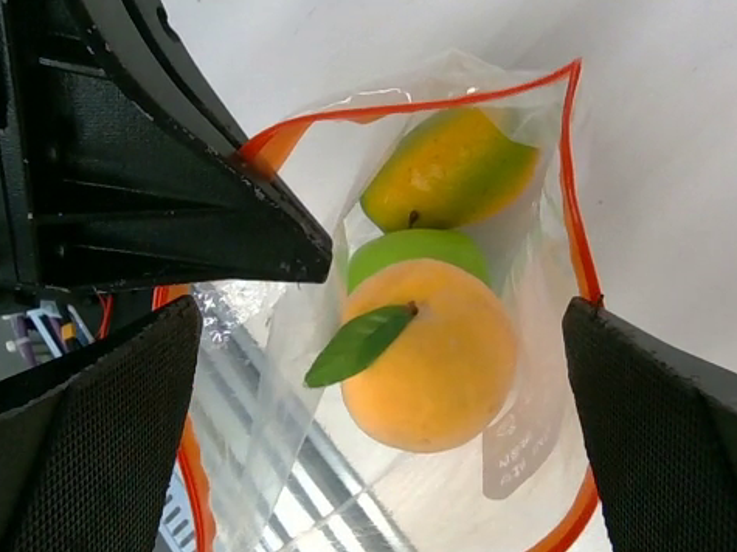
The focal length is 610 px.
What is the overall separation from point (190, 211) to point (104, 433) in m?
0.069

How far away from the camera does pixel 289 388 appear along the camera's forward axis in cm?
42.1

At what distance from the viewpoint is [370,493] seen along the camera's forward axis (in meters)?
0.394

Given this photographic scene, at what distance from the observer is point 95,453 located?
10.0cm

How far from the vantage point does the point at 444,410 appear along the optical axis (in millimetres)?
244

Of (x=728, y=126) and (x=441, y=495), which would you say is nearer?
(x=728, y=126)

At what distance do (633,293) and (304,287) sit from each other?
211 mm

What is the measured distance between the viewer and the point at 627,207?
0.350 meters

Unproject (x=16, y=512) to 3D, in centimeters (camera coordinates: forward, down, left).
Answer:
(7.9, 3.1, 4.6)

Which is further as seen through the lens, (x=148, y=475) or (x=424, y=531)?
(x=424, y=531)

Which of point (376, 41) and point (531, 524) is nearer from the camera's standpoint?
point (531, 524)

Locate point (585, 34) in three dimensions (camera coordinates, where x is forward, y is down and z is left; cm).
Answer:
(36.6, -14.8, -13.4)

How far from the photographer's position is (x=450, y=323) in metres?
0.248

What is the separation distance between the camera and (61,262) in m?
0.157

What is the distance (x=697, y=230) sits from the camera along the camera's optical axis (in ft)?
1.101

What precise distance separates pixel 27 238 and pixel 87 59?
4.6 centimetres

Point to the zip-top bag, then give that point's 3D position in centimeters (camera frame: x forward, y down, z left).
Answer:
(529, 403), at (36.1, 7.6, -9.6)

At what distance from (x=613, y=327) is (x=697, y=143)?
269 mm
